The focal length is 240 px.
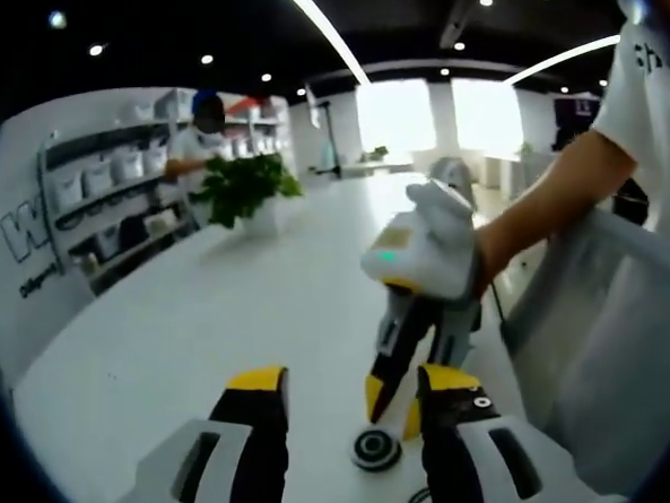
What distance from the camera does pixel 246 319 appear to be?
0.376 meters

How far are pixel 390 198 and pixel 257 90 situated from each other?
13.816 ft

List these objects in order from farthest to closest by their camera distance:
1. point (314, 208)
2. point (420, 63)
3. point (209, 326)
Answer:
point (420, 63) → point (314, 208) → point (209, 326)

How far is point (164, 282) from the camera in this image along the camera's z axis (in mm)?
595

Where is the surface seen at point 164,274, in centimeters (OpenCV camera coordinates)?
(-57.0, 7.2, 65.2)

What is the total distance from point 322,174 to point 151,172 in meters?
1.634

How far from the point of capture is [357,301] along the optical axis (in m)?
0.376

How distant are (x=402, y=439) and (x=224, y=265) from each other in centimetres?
60.8

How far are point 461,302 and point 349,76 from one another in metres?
5.614

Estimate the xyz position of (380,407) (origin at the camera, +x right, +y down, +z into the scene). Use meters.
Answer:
(0.039, 0.141, 0.182)

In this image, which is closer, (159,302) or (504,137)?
(159,302)

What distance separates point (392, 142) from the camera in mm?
4639

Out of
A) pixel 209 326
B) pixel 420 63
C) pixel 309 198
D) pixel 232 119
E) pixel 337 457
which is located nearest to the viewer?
pixel 337 457

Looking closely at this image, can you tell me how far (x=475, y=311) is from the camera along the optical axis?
149 mm

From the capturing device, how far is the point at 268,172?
2.303 ft

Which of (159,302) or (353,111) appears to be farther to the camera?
(353,111)

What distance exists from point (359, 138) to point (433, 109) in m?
1.752

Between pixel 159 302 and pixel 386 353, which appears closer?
pixel 386 353

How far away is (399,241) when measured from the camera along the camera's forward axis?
14.6 centimetres

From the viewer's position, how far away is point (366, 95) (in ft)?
14.487

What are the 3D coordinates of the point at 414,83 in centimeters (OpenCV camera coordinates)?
(162.3, -359.7, 398.7)

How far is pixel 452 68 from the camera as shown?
3.517 metres

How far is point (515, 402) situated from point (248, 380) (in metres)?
0.243
